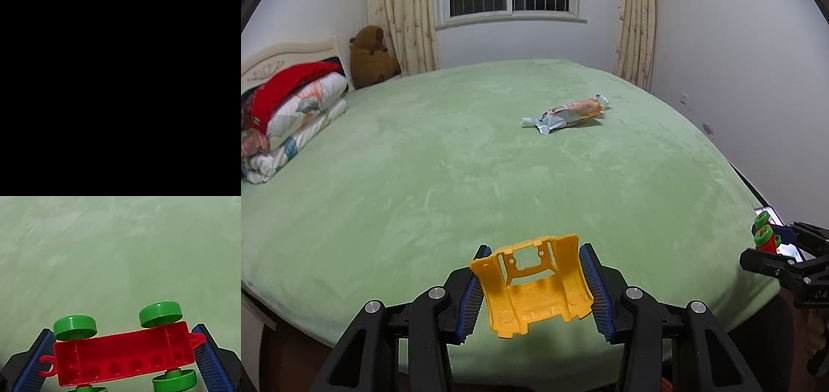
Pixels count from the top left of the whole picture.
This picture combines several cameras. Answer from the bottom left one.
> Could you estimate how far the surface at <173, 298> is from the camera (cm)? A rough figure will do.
19cm.
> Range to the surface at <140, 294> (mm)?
203mm.
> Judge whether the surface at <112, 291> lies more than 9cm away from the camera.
Yes.
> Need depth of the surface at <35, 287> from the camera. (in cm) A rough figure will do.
25cm.
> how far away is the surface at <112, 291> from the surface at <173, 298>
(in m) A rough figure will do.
0.06m.
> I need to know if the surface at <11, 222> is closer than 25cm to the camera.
No.
